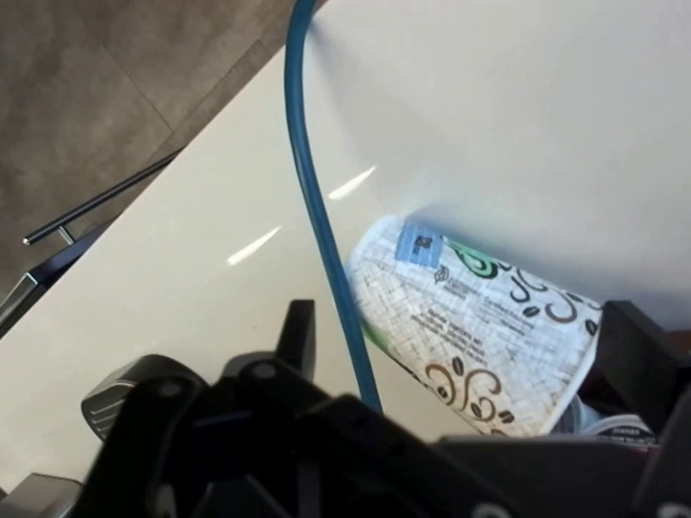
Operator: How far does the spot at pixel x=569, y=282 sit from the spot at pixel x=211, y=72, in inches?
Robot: 55 in
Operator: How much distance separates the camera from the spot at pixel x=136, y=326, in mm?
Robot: Around 512 mm.
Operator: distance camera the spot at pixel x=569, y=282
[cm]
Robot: 27 cm, roughly.
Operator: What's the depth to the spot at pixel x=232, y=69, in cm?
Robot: I'd estimate 143 cm.
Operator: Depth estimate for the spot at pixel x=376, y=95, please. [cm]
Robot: I'd estimate 26 cm.
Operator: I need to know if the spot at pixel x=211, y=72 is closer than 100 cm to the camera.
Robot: no
